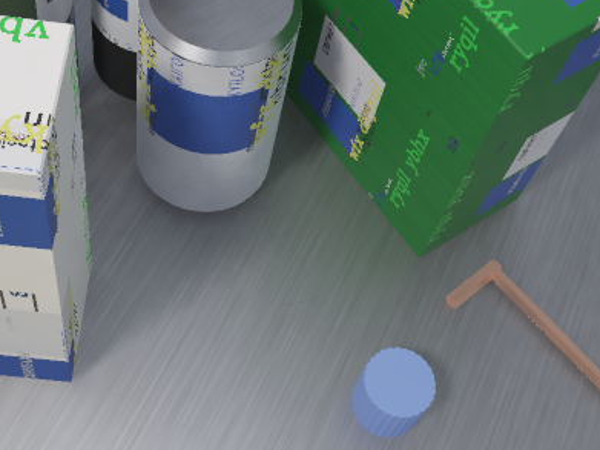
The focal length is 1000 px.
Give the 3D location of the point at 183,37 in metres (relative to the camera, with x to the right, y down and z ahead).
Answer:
(-0.045, -0.072, 0.379)

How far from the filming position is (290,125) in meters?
0.52

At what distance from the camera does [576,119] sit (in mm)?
545

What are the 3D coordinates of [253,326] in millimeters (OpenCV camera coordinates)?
(-21, 46, 459)

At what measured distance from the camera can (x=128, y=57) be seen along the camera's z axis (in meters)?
0.48

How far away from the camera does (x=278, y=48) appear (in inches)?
15.27

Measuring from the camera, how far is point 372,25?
1.395 feet

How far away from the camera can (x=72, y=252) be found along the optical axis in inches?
15.09

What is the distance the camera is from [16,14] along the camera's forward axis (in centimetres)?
41.1

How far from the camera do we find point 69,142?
337 millimetres

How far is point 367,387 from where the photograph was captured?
423 millimetres

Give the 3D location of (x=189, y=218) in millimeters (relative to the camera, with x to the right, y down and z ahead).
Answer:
(-53, -3, 481)

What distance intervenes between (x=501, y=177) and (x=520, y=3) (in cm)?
11.2
